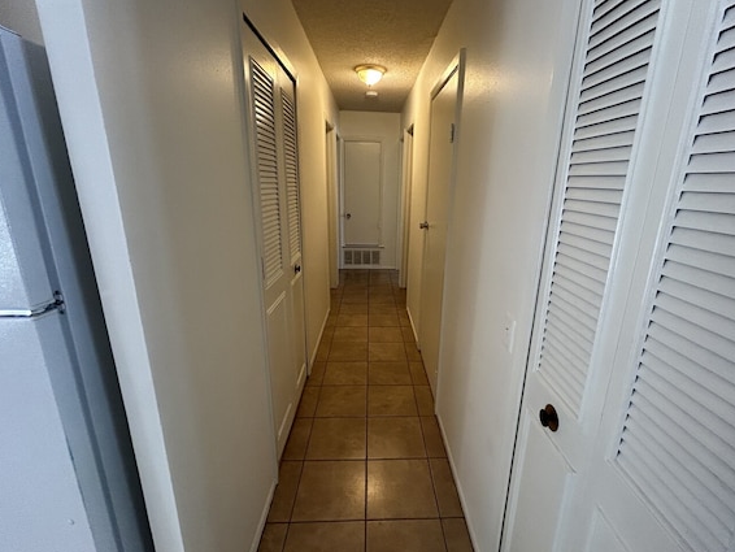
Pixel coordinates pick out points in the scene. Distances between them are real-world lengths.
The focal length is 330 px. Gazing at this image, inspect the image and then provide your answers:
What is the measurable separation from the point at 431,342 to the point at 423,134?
173cm

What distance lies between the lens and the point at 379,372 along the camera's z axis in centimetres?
260

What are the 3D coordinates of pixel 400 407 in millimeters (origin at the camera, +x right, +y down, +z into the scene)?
(232, 876, 2198)

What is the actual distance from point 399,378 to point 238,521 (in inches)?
58.6

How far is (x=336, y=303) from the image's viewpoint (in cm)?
401

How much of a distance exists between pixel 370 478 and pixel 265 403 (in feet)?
2.23

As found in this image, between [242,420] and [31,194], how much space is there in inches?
36.7

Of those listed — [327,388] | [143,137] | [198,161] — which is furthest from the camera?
[327,388]

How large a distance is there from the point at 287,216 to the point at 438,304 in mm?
1113

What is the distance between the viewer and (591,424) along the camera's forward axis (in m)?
0.65

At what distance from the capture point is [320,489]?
64.4 inches

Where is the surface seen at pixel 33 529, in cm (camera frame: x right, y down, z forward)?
(-66, 50, 70)

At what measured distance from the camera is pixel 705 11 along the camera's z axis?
41cm

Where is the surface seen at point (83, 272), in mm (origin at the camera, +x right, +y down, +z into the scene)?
(-579, -9, 706)

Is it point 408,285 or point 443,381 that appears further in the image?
point 408,285

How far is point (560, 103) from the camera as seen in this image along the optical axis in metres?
0.74

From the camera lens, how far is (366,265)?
17.9ft

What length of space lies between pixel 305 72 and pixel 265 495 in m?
2.59

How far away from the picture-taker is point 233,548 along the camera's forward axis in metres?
1.16

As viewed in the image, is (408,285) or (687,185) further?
(408,285)

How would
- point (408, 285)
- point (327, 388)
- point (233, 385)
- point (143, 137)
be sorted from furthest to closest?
point (408, 285), point (327, 388), point (233, 385), point (143, 137)

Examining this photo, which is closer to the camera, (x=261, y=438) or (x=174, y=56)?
(x=174, y=56)

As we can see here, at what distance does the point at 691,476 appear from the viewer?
0.45 m
